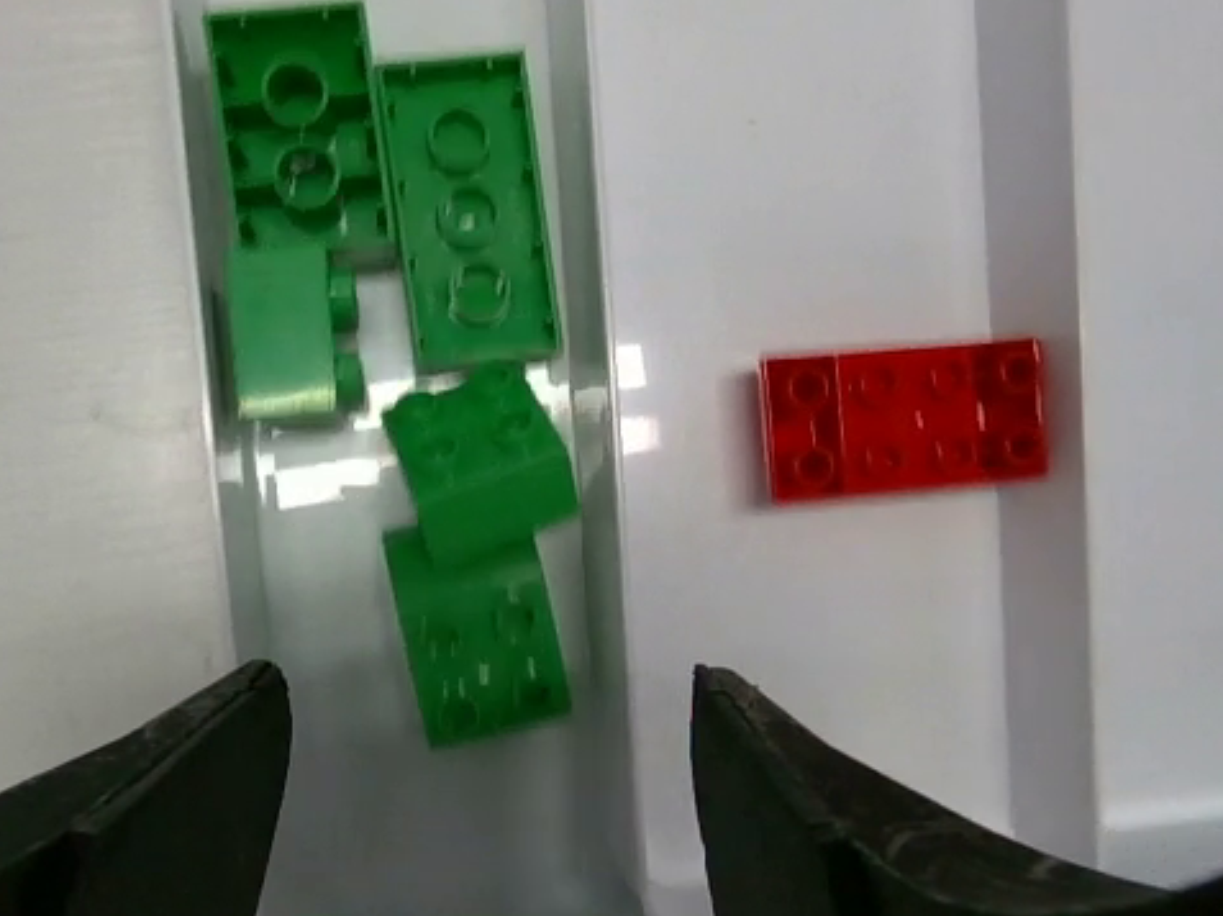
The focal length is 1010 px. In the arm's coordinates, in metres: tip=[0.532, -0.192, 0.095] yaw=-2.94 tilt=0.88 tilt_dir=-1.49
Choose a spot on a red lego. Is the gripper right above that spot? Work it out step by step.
Red lego: pixel (926, 416)
Spot straight below the gripper: (460, 651)
Offset right in the picture ≈ 0.100 m
Offset up in the picture ≈ 0.050 m
Picture right, in the arm's axes = (cos(yaw), sin(yaw)) = (cos(-2.94), sin(-2.94)) = (-0.980, -0.200)
Picture up, in the arm's axes = (-sin(yaw), cos(yaw)) = (0.200, -0.980)
Move = offset right * picture right + offset up * picture up = 0.100 * (-0.980, -0.200) + 0.050 * (0.200, -0.980) = (-0.088, -0.069) m
Goal = tip + move = (0.532, -0.192) + (-0.088, -0.069) = (0.444, -0.261) m
Distance to move = sqrt((-0.088)^2 + (-0.069)^2) = 0.112 m
Lined up (within 0.02 m)? 0.112 >= 0.02, so no
